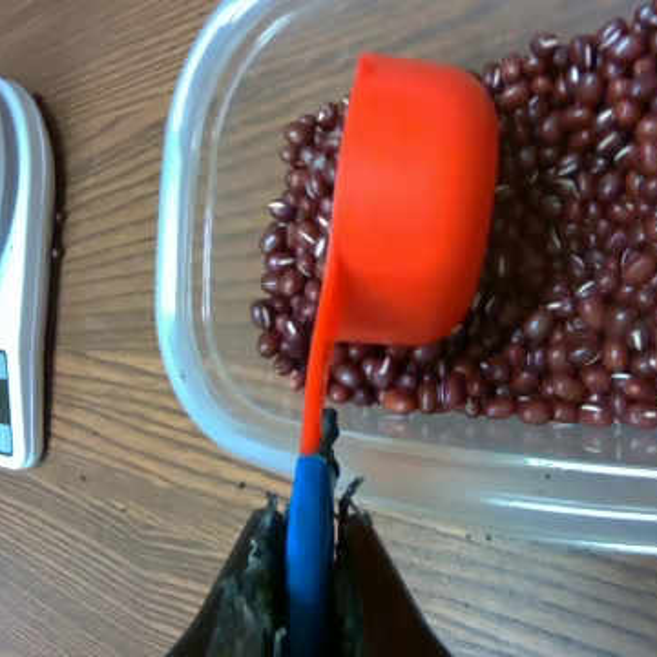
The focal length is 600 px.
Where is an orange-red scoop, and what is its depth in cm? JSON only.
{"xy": [417, 157], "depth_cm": 11.0}
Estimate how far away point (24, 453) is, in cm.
30.1
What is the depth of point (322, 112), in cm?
16.1
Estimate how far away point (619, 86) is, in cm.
13.1
